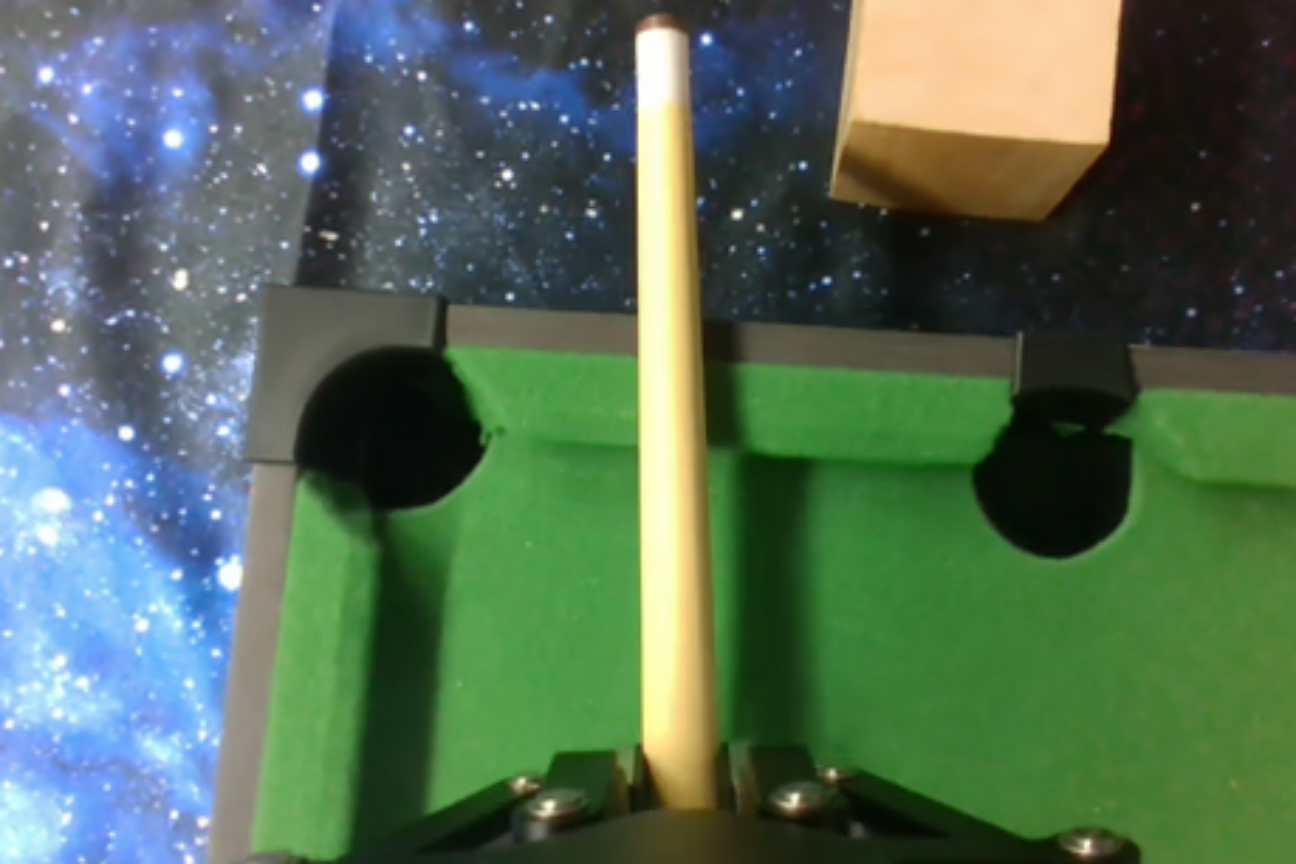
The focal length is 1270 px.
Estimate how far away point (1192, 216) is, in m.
0.34
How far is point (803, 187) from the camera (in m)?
0.34
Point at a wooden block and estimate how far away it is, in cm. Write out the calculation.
Location: (986, 7)
Endpoints: (847, 49), (1114, 73)
Apparent size = sqrt((1114 - 847)^2 + (73 - 49)^2) = 268 px
Real size ≈ 5.9 cm
Distance = focal length * real size / apparent size = 1270 * 5.9 / 268 = 28.0 cm
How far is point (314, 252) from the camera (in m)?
0.34
